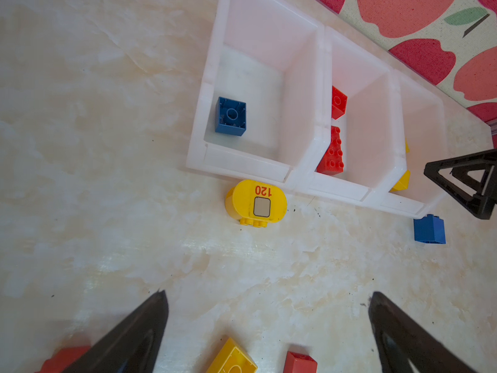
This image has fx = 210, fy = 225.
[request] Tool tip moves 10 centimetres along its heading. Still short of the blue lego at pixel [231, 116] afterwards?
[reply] Yes.
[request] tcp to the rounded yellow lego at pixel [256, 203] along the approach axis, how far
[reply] 12.5 centimetres in the pointing direction.
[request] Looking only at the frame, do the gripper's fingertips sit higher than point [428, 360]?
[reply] Yes.
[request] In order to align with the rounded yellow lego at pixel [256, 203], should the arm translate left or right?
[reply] Left!
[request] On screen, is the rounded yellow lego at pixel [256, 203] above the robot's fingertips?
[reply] Yes.
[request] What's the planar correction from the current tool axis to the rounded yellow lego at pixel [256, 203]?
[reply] Go 1.0 centimetres left and 2.9 centimetres down.
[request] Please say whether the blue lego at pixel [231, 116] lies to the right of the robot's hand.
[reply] No.
